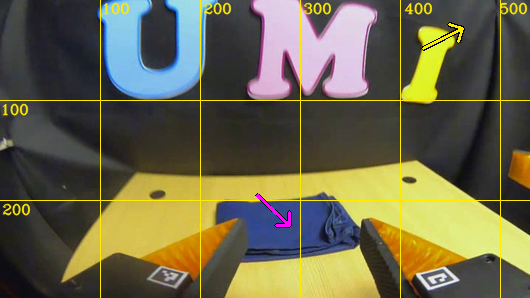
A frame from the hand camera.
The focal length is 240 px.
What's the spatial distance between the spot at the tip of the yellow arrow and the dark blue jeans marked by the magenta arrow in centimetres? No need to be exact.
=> 90 cm
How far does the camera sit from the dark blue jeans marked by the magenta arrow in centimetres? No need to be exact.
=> 58 cm
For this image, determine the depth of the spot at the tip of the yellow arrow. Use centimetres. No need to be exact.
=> 48 cm
